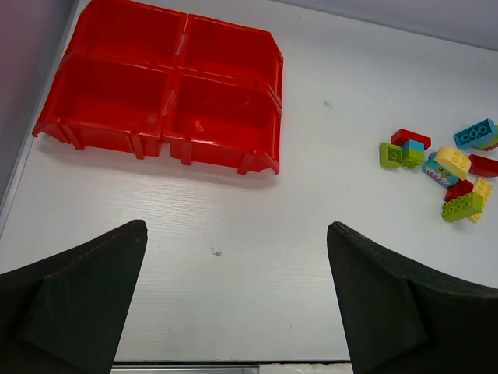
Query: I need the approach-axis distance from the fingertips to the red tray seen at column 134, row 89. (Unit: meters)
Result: 0.334 meters
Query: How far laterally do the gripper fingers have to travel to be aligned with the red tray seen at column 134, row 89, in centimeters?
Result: 16.8 centimeters left
